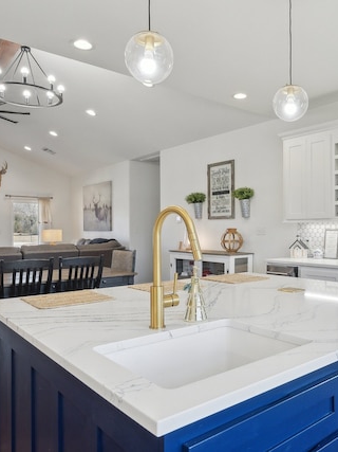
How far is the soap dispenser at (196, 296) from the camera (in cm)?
140.2
